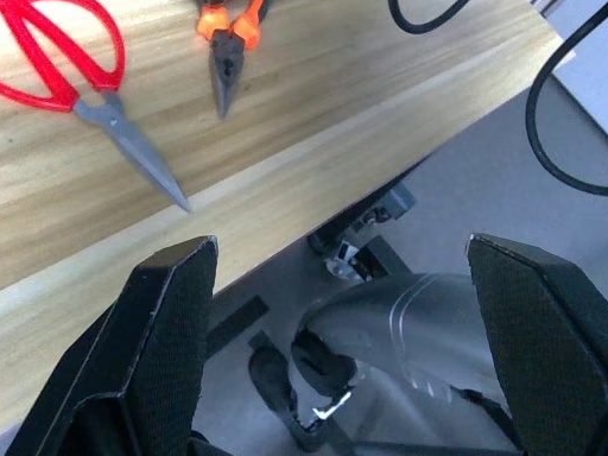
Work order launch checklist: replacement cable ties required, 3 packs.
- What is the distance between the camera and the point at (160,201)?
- 10.4 in
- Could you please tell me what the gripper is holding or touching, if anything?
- The gripper doesn't appear to be holding anything.
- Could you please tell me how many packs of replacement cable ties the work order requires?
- The work order requires 3 packs of replacement cable ties.
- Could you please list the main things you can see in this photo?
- Scissors, pliers, a wooden tabletop, a black cable, gripper fingers, and part of a chair or similar dark furniture
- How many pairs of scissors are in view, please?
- One pair
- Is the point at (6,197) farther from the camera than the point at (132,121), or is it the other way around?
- the point at (132,121)
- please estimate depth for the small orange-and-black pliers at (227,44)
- 12.1 in
